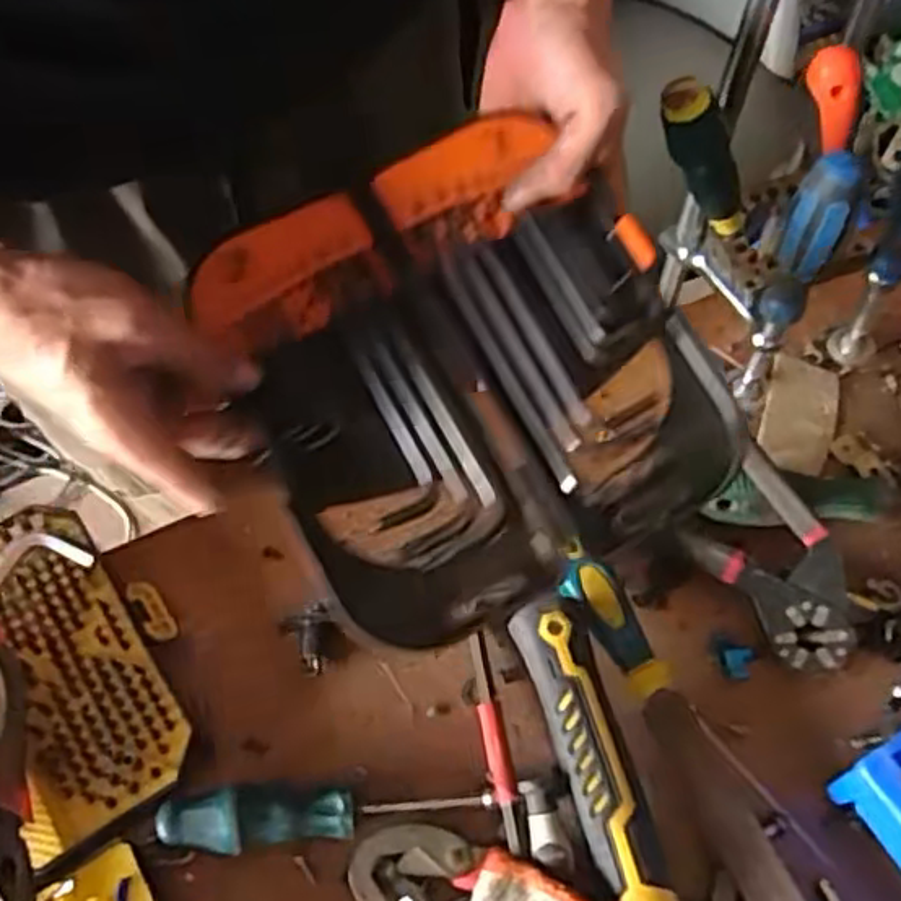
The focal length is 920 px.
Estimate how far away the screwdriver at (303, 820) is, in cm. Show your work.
Edge pixels: (154, 826), (492, 798)
Physical span across the view ≈ 16.1 cm
Apparent span = sqrt((492 - 154)^2 + (826 - 798)^2) = 339 px
Distance from the camera = focal length * physical span / apparent span = 920 * 16.1 / 339 = 43.7 cm
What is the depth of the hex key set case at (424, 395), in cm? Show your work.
Edge pixels: (339, 194), (541, 596)
Physical span across the view ≈ 20.9 cm
Apparent span = sqrt((541 - 339)^2 + (596 - 194)^2) = 450 px
Distance from the camera = focal length * physical span / apparent span = 920 * 20.9 / 450 = 42.7 cm
